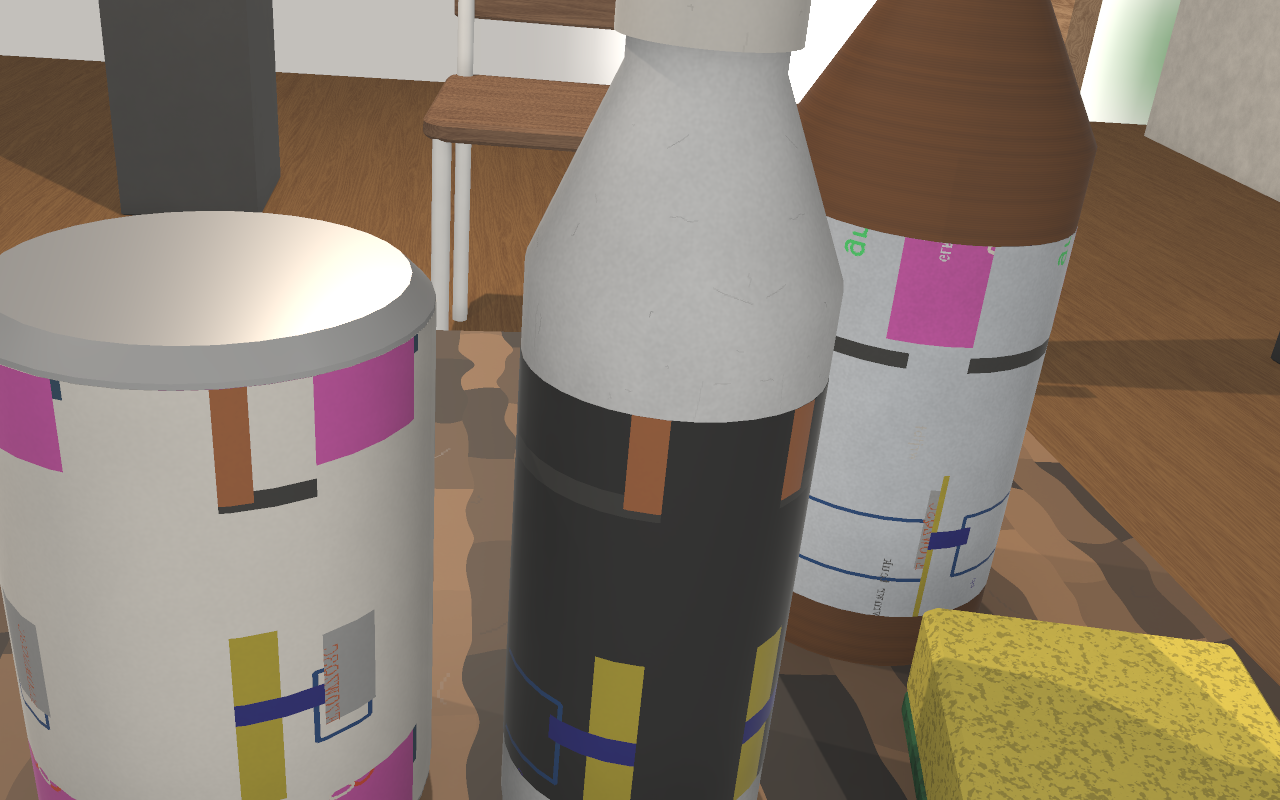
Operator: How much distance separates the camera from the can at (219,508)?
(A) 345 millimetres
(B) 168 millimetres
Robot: (B) 168 millimetres
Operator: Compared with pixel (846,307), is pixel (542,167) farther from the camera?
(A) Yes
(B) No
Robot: (A) Yes
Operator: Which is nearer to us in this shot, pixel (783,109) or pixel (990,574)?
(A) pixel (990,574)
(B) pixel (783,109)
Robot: (B) pixel (783,109)
